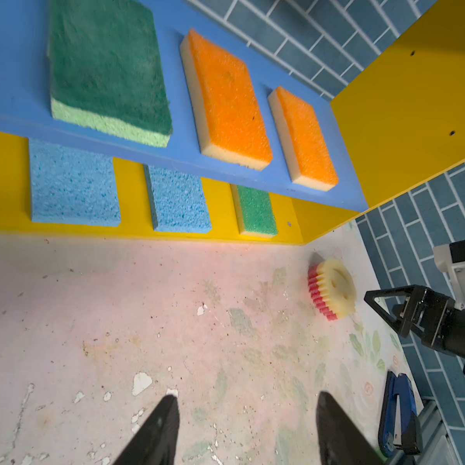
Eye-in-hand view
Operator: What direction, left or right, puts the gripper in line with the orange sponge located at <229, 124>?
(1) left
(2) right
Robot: 1
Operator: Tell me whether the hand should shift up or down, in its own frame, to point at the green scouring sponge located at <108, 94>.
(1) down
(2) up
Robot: 2
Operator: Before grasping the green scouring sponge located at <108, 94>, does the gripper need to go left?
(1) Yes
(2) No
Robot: 1
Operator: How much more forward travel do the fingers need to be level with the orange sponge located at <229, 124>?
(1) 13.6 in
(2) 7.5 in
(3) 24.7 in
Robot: 2
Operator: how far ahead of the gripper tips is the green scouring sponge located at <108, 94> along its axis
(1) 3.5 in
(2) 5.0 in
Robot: 2
